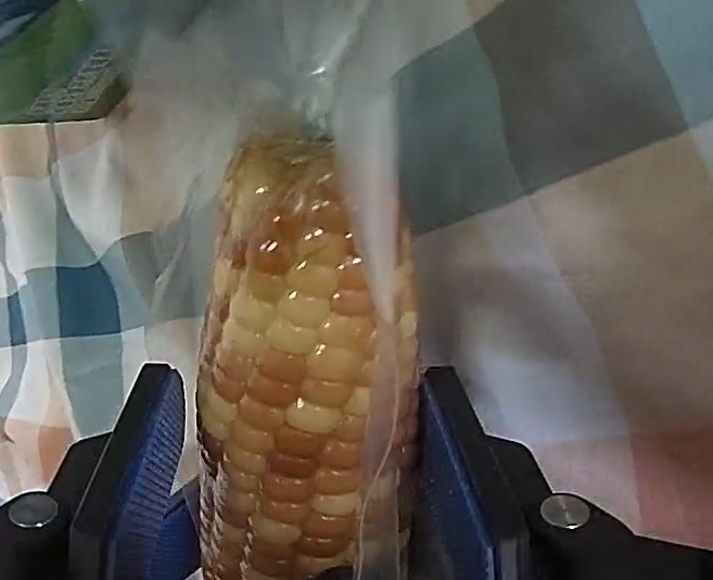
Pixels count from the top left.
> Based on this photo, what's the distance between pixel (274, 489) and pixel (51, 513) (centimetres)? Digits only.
4
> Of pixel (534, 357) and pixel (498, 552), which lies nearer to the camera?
pixel (498, 552)
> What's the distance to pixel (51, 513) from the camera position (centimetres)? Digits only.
8
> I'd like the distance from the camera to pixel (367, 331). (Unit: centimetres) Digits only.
11
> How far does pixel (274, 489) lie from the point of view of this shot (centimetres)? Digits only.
12
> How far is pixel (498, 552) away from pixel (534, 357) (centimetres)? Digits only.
5
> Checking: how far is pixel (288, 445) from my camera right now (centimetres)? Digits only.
11
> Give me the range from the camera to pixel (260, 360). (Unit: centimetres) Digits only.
11
